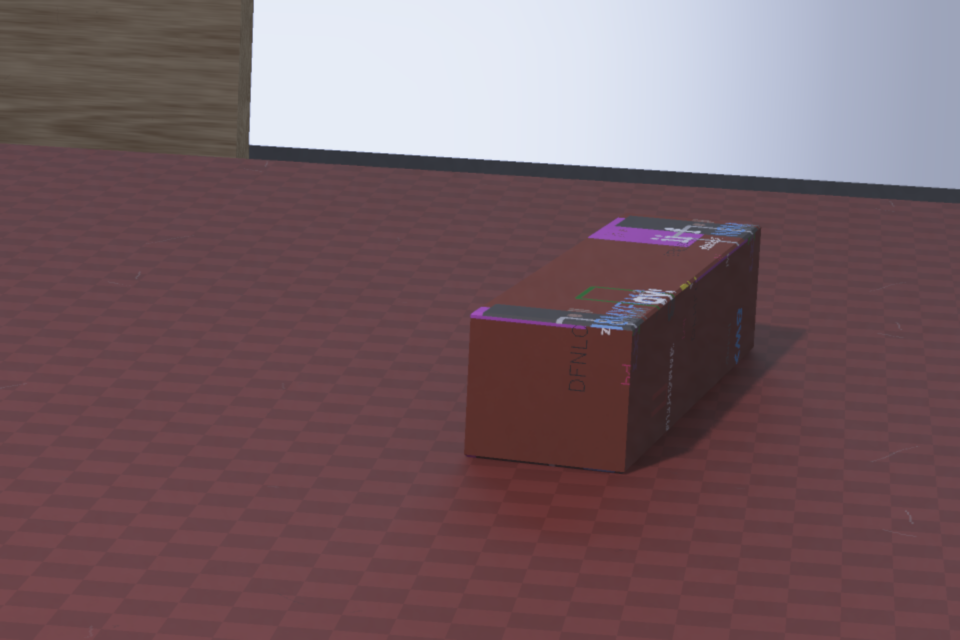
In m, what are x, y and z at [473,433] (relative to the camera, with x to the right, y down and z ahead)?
(-0.002, 0.031, 0.948)

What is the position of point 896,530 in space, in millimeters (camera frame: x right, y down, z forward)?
(109, 55, 894)

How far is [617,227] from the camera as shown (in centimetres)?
108.8

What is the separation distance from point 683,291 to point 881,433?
73 millimetres

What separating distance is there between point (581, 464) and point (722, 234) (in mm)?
165

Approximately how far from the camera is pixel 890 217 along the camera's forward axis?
1387mm

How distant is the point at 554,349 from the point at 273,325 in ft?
0.653

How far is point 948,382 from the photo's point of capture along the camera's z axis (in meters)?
1.078

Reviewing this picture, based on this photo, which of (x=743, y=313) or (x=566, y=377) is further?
(x=743, y=313)

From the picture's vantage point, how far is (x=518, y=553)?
2.801ft

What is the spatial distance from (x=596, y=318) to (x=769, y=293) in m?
0.280

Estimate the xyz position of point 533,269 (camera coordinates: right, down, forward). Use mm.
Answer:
(19, -18, 1236)

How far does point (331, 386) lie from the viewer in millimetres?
1031

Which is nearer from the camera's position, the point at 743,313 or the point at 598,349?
the point at 598,349

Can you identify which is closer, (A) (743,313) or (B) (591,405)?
(B) (591,405)

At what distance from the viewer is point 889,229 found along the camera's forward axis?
1358mm

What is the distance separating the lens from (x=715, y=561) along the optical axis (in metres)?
0.855

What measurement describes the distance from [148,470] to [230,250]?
33.3 centimetres

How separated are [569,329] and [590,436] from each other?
3.0 centimetres

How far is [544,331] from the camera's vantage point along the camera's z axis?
36.91 inches

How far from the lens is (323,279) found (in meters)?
1.199
